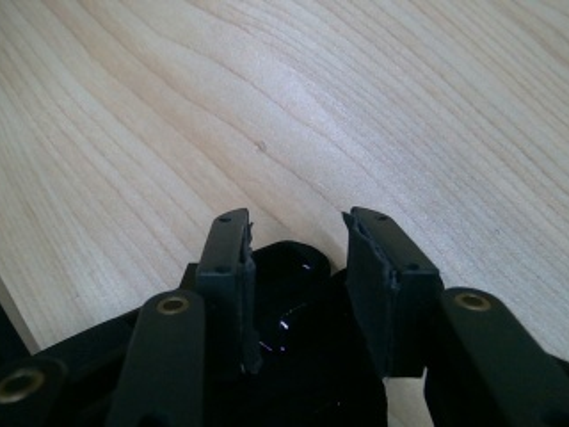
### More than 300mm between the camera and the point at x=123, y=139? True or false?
False.

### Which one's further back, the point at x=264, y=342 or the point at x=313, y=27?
Looking at the point at x=264, y=342 and the point at x=313, y=27, the one further back is the point at x=313, y=27.

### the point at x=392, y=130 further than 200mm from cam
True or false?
False.

